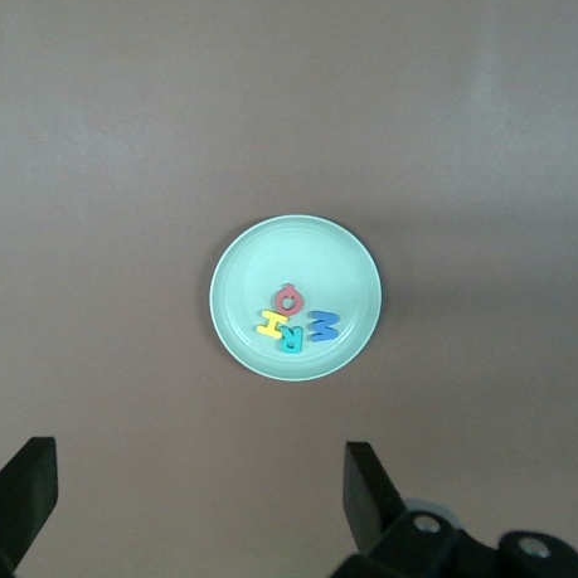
How far does the mint plate near (242, 290) sit to either side of the jaws? Roughly is fine. Reply in plain English.

21 millimeters to the right to line up with the mint plate near (242, 290).

If I want the jaws centered on the mint plate near (242, 290) vertically in the wrist view, how far up or down do I go? Roughly is fine. Reply in plain English.

Moving 13 millimeters up aligns it.

Quick check: fingertips to the mint plate near (242, 290), along the approach axis, how far? Roughly is fine. Reply in plain English.

Looks like 431 millimeters.

